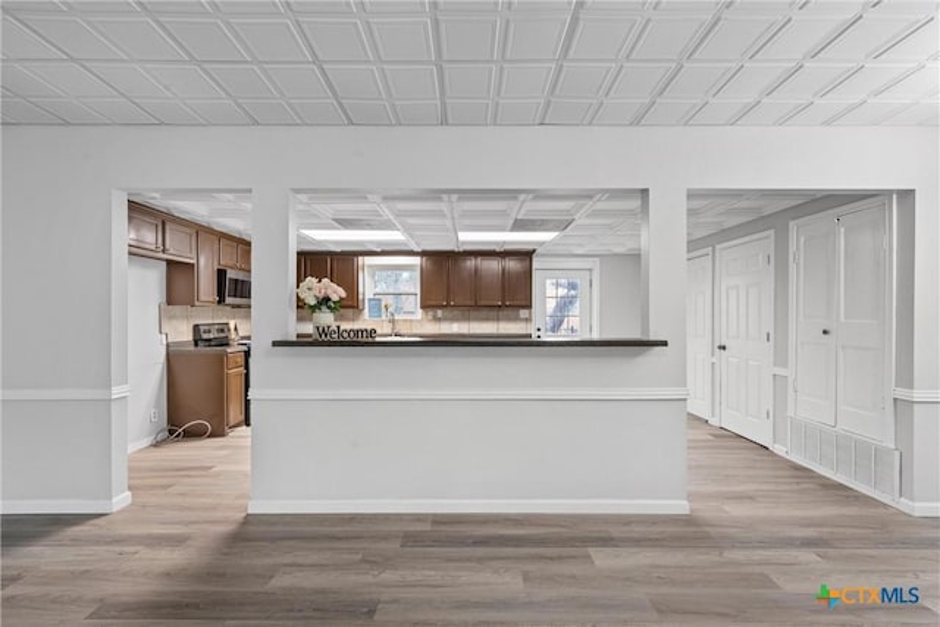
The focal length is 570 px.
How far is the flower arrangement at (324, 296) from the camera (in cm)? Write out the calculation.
Edge pixels: (296, 294), (347, 294)
Actual size ≈ 32.5 cm
Size in the image = 347 - 296 = 51 px
Distance = focal length × actual size / size in the image = 570 × 32.5 / 51 = 363.2 cm
